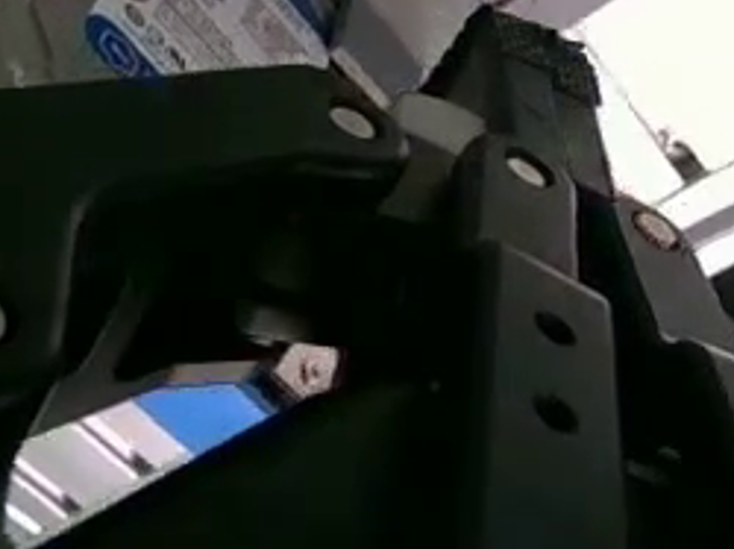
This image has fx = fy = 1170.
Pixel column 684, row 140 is 0.0 cm above the table.
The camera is 31.1 cm above the table.
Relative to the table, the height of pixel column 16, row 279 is 25.2 cm.
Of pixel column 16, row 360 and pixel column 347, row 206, pixel column 16, row 360 is higher.
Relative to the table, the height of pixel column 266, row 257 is 22.6 cm.
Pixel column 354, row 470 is 25.5 cm above the table.
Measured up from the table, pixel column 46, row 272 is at 25.0 cm.
